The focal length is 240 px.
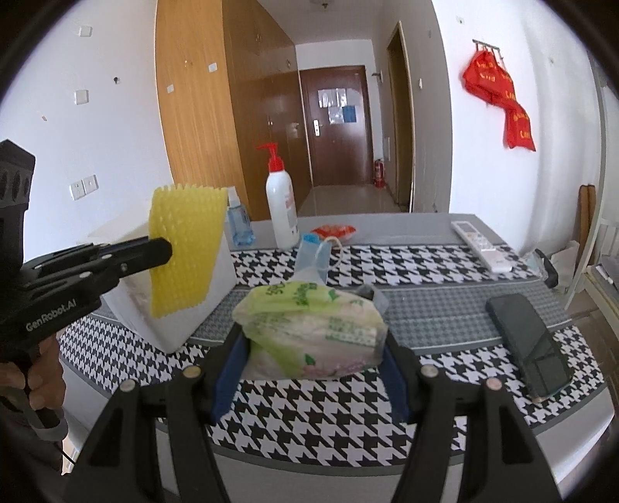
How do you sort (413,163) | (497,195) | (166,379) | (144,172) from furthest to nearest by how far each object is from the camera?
(413,163), (144,172), (497,195), (166,379)

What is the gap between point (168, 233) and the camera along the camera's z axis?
14.2 cm

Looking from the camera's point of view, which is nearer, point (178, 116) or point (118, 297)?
point (118, 297)

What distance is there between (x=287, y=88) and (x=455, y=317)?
10.079ft

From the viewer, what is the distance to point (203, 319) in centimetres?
30.2

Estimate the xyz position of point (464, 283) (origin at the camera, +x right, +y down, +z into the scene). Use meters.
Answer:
(0.234, 0.030, 0.304)

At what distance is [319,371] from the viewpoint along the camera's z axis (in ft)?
0.330

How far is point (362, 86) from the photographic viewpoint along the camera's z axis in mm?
2845

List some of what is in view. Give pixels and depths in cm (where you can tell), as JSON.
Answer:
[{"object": "white remote control", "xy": [480, 240], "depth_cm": 36.3}, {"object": "flat black phone", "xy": [528, 344]}]

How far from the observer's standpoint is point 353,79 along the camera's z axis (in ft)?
9.186

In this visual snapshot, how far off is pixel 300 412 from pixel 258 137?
1.836m

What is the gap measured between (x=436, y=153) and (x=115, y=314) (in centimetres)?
172.9

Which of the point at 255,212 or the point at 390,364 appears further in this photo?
the point at 255,212

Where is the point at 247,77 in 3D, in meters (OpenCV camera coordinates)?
(-0.454, -1.363, 1.300)

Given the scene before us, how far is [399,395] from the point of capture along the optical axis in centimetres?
7.1

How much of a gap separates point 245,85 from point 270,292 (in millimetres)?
1798

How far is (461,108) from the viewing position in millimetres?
882

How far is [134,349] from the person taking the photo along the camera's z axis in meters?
0.258
